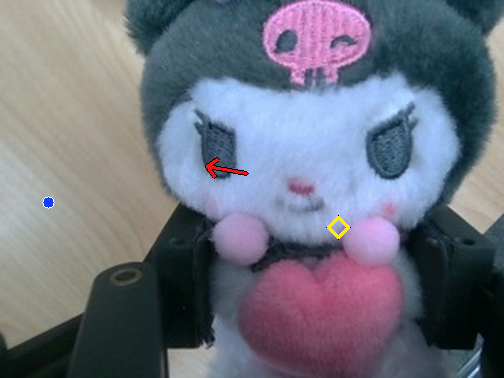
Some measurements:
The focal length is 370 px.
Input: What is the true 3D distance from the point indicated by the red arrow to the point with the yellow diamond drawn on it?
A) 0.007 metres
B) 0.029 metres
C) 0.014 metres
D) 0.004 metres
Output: B
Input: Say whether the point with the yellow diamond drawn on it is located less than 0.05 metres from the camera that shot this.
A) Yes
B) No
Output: B
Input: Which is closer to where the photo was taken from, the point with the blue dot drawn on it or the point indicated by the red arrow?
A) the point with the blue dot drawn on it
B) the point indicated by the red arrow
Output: B
